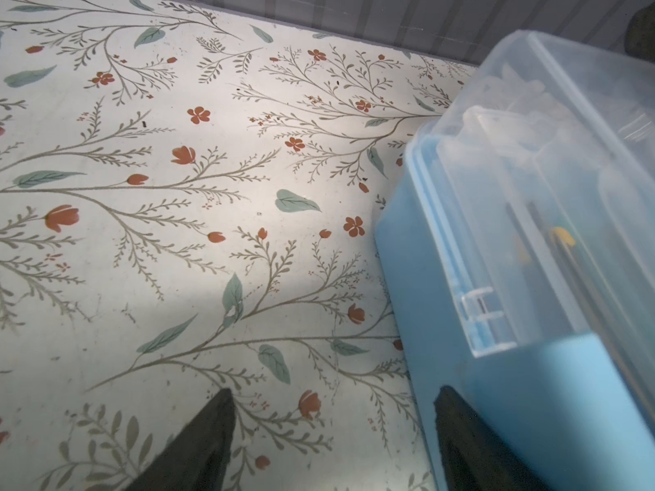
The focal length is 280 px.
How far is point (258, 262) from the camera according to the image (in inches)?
6.73

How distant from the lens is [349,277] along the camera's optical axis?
18.0 centimetres

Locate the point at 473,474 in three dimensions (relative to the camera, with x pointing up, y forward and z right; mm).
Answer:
(-55, 69, 38)

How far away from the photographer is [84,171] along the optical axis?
0.172m

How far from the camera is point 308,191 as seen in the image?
0.671 feet

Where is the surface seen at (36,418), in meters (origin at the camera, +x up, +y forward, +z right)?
(-0.068, 0.118, -0.122)

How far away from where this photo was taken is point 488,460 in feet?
0.209

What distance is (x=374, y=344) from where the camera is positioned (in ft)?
0.538

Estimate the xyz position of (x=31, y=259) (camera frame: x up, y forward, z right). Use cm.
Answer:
(-0.7, 14.4, -15.0)

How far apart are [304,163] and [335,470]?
7.17 inches

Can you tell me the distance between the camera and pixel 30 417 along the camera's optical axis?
0.388 feet

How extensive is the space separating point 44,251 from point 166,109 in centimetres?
11.8

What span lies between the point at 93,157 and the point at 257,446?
0.614ft

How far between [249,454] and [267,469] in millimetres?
10

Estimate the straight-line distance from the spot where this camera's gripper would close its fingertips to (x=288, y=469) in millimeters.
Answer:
61

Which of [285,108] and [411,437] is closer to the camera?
[411,437]

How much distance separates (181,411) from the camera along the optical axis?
130 mm

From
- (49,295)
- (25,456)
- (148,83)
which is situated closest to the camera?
(25,456)

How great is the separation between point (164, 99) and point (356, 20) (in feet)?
0.864

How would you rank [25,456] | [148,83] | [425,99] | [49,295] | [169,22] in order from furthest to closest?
[425,99] → [169,22] → [148,83] → [49,295] → [25,456]

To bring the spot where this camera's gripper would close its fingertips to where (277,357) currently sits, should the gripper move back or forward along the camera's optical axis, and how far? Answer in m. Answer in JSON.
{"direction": "forward", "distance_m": 0.055}

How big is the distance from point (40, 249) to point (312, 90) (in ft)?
0.735

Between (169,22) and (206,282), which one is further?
(169,22)

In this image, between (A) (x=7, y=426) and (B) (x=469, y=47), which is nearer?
(A) (x=7, y=426)

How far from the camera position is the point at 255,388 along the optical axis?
0.141m

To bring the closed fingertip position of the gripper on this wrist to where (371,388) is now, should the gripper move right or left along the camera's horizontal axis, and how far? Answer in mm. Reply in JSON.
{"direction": "right", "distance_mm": 22}

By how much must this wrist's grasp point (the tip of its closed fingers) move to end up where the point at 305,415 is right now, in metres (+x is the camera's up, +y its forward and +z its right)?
(-0.030, 0.046, -0.013)
